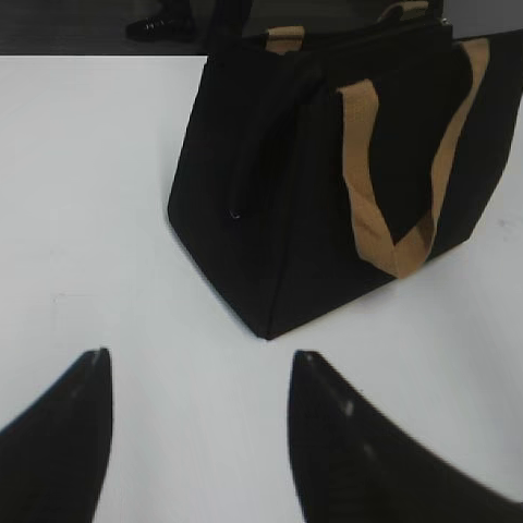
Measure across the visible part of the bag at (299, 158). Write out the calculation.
Physical size: about 23.8 cm
Edge pixels: (186, 129), (485, 206)
Size in the image = sqrt((485 - 186)^2 + (206 - 129)^2) = 309 px
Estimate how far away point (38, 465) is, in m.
0.074
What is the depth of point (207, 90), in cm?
35.3
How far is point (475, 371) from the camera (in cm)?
38.7
